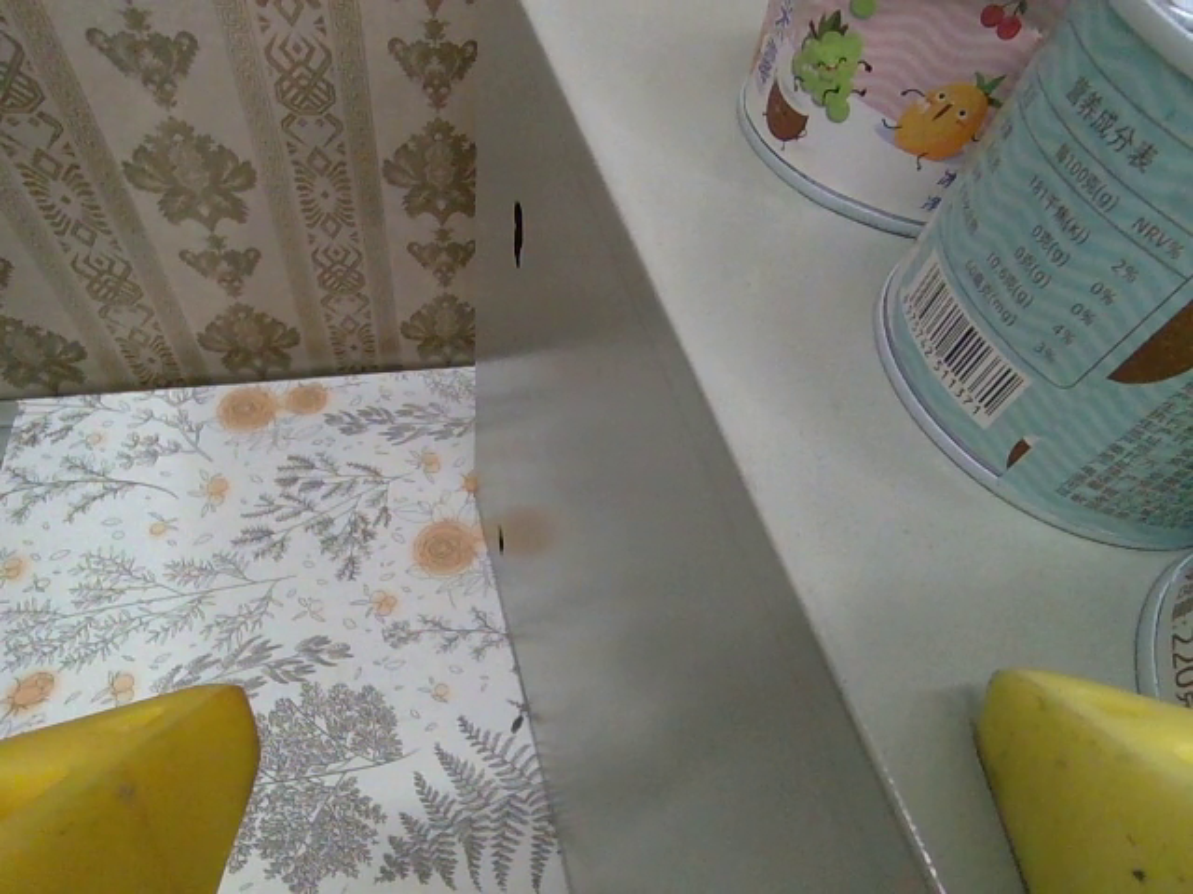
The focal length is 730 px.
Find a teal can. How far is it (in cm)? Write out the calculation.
Location: (1037, 308)
Endpoints: (1035, 58), (1035, 514)
Apparent size = 514 − 58 = 456 px
True size ≈ 6.8 cm
Depth = focal length × true size / apparent size = 730 × 6.8 / 456 = 10.9 cm
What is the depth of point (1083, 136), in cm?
9.0
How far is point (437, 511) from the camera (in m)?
0.49
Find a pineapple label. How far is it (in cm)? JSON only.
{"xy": [871, 97], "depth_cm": 13.8}
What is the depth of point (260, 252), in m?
0.47
